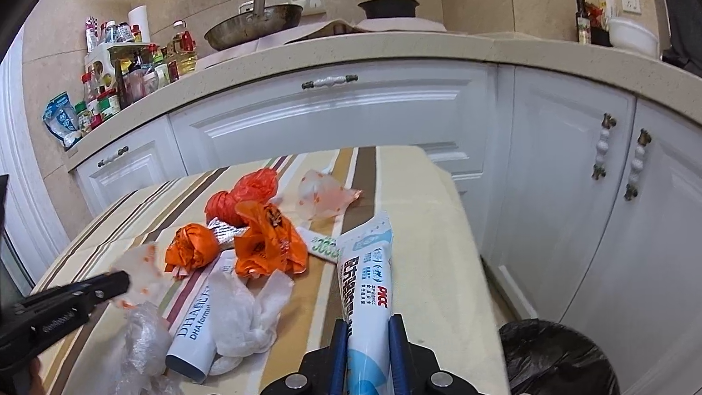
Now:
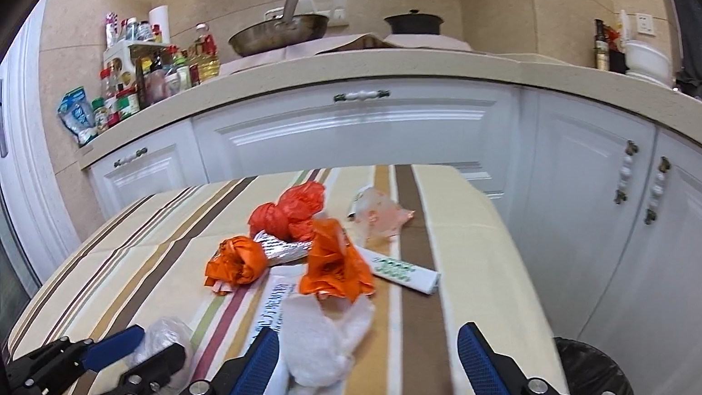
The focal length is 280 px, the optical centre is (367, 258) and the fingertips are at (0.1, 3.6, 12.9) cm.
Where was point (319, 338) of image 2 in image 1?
[230, 311]
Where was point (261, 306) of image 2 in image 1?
[204, 286]
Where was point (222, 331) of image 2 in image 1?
[176, 311]
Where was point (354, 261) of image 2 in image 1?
[277, 240]
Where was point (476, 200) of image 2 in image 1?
[435, 178]
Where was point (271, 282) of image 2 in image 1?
[219, 265]
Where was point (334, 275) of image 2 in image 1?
[262, 254]
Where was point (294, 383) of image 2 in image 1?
[217, 354]
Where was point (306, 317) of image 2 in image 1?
[221, 293]
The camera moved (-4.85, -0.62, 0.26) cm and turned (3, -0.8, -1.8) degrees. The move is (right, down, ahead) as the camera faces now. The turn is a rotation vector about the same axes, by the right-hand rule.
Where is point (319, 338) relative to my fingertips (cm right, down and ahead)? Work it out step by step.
Match in image 1: (230, 311)
Lens distortion: too large to triangulate
Depth by eye ~ 13.1 cm
Right of the camera ~ -2.3 cm
Down from the camera ~ 3.9 cm
From the fingertips = (right, down, depth) - fingertips = (-2.3, 3.9, 13.1) - (0.1, 3.6, 12.9) = (-2.4, 0.3, 0.2) cm
Between the fingers? maybe
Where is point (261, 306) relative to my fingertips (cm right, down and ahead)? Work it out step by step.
Match in image 1: (204, 286)
Lens distortion: too large to triangulate
Depth by eye ~ 18.1 cm
Right of the camera ~ -7.3 cm
Down from the camera ~ 3.3 cm
From the fingertips = (right, down, depth) - fingertips = (-7.3, 3.3, 18.1) - (0.1, 3.6, 12.9) = (-7.4, -0.3, 5.2) cm
Between the fingers? no
